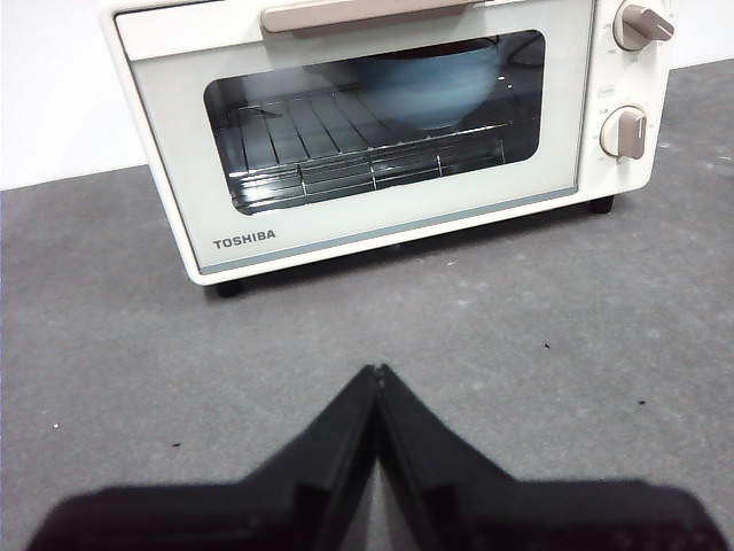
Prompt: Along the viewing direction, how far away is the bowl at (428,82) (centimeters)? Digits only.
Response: 34.2

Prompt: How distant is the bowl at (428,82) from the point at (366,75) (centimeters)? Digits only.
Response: 4.2

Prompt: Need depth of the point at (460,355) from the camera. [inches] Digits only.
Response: 12.5

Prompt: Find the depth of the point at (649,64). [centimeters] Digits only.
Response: 36.6

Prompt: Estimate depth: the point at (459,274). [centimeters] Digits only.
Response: 39.6

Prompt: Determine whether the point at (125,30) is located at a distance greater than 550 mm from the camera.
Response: no

